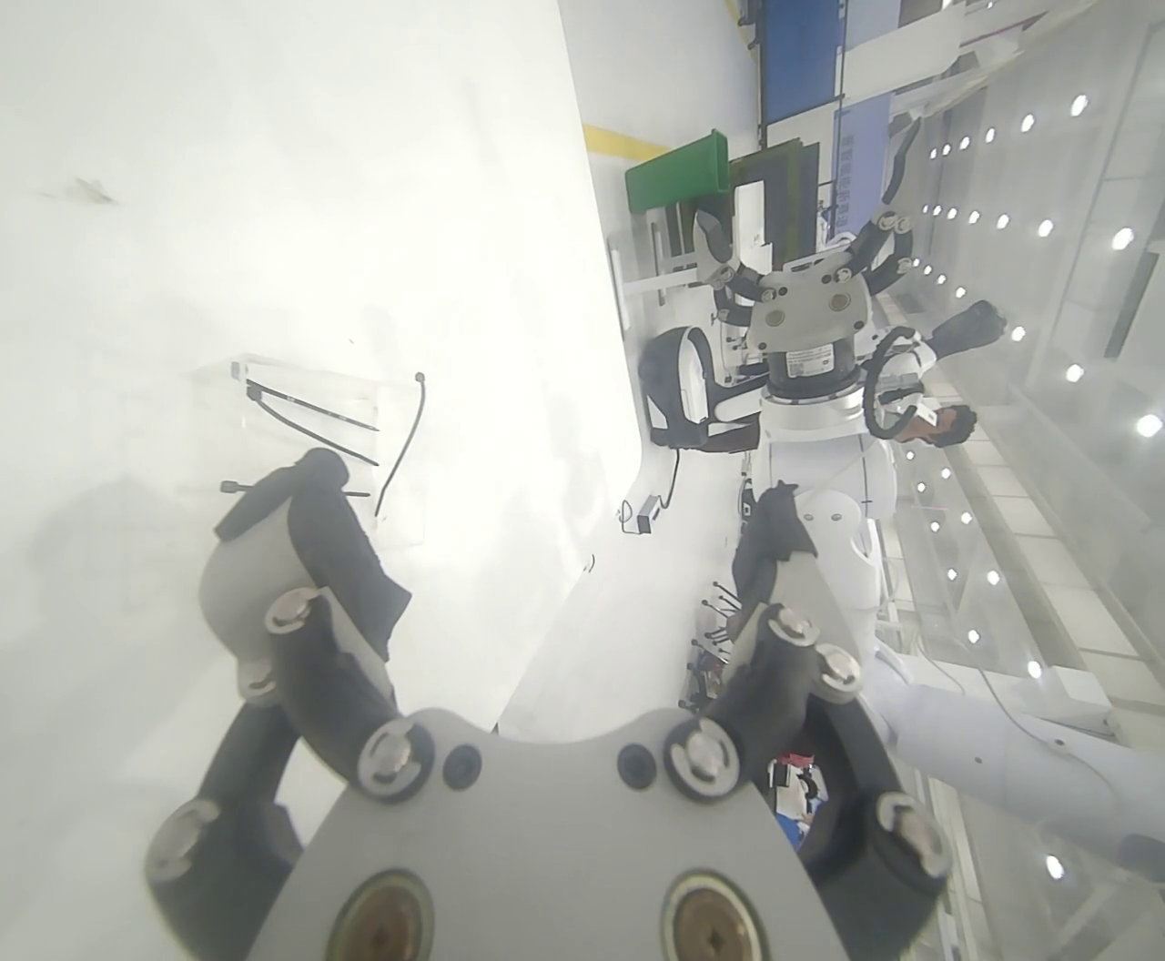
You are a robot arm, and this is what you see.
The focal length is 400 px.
### To put the green bin @ (689,171) at the white label @ (815,361), which way in the frame must it move? Answer with up or down.
Down

### To get to the white label @ (815,361), which way along the depth axis does the green bin @ (689,171) move, closer to the camera or farther from it?
Closer

